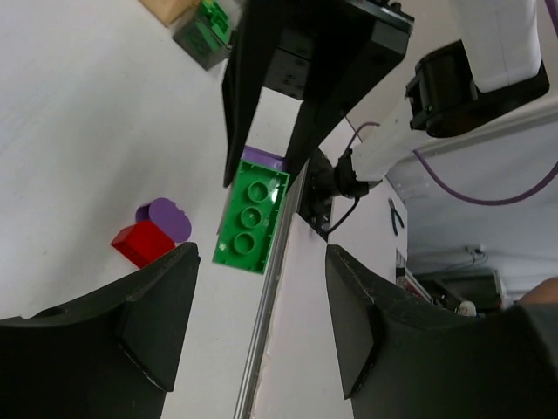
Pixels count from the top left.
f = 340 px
Q: Seen from the camera, which direction should I sweep my arm to get from the red block at [142, 242] over to the green block at [258, 192]: right or left?
A: right B: left
A: A
Q: Does the purple block at [161, 211] come before or after the image centre in a left-to-right scan?
A: before B: after
A: A
Q: If the image is cropped to the columns between its right edge and the red block at [142, 242]'s center, is the green block at [258, 192]'s center inside the crop?
A: no B: yes
A: B
